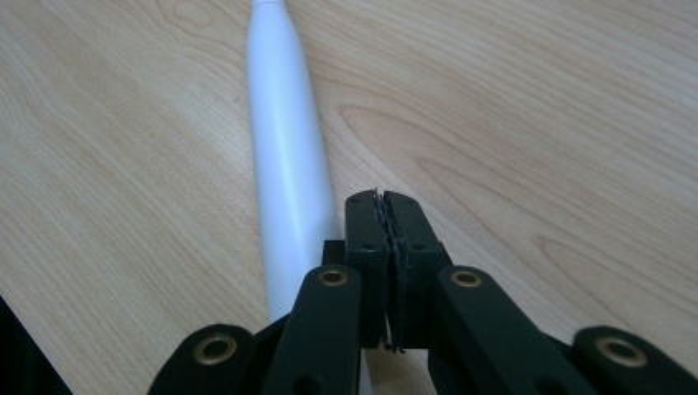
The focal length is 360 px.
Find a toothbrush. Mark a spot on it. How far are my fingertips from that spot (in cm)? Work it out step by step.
Where the fingertips would meet: at (376, 218), depth ≈ 11.2 cm
Toothbrush: at (283, 155), depth ≈ 12.7 cm
Ahead = object depth − fingertip depth = 12.7 − 11.2 = 1.5 cm
Right of the fingertips ≈ -3.2 cm
Down from the fingertips ≈ -2.1 cm
Total distance = √(ahead² + right² + down²) = √(1.5² + (-3.2)² + (-2.1)²) = 4.1 cm
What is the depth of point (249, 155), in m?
0.142
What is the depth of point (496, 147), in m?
0.137
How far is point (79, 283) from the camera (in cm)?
12.5
